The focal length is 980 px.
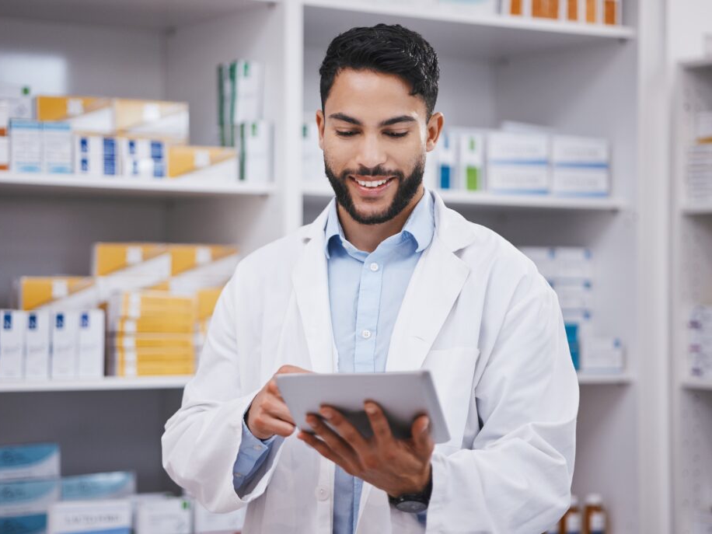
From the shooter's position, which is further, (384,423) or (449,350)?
(449,350)

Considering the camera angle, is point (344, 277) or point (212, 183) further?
point (212, 183)

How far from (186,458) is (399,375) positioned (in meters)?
0.60

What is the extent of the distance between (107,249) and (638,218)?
5.41 feet

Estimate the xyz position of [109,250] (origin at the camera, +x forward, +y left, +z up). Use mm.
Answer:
(2686, 679, 45)

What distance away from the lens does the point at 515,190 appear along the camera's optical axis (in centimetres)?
311

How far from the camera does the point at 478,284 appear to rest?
1.71 m

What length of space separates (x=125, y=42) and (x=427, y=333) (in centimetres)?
190

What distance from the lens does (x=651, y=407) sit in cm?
312

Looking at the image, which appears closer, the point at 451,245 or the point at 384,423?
the point at 384,423

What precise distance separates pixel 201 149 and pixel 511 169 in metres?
1.00

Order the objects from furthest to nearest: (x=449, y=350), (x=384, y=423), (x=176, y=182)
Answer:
(x=176, y=182) > (x=449, y=350) > (x=384, y=423)

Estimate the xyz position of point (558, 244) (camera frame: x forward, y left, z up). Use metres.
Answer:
(3.48, -0.72, 0.08)

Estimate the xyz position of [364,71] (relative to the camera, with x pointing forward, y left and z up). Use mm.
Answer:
(1636, -15, 328)

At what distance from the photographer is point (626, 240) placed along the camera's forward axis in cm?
317

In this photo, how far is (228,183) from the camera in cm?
271

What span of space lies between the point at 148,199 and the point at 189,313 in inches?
23.4

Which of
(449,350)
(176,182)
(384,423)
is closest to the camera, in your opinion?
(384,423)

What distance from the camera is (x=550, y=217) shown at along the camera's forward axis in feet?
11.5

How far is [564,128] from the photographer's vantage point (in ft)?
11.3

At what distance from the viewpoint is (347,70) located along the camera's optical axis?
65.0 inches

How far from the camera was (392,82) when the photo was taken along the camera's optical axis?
1.64 m

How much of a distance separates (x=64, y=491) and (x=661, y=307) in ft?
6.20
